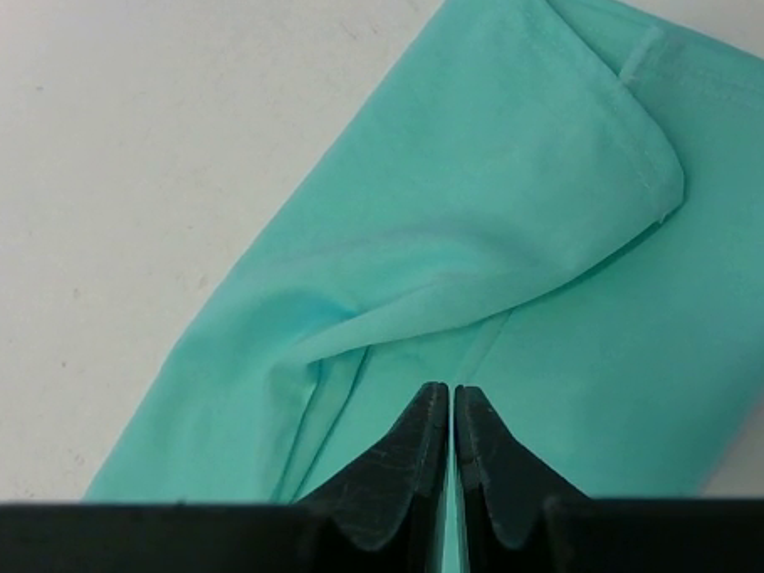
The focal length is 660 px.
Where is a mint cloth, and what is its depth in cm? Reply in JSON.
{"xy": [586, 212], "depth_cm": 26.3}
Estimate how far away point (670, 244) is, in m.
0.25
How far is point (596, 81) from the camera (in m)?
0.27
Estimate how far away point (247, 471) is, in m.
0.31
